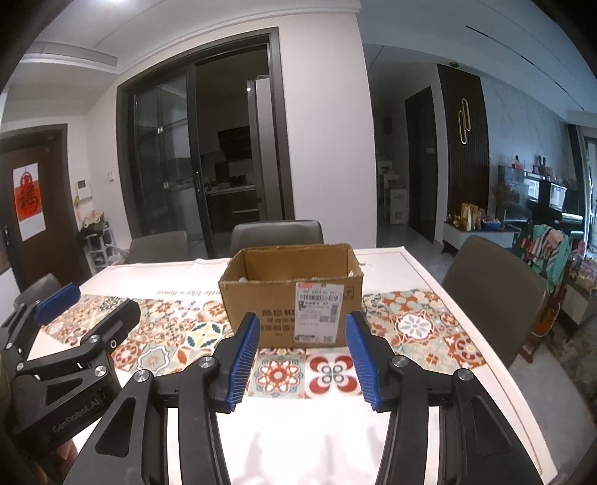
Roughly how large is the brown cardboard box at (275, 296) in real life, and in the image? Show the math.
True size ≈ 22.7 cm
Opposite edges: (222, 298), (361, 294)
Size in the image = √((361 − 222)² + (298 − 294)²) = 139 px
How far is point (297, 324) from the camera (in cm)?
37.9
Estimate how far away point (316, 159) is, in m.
1.450
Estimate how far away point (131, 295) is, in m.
0.626
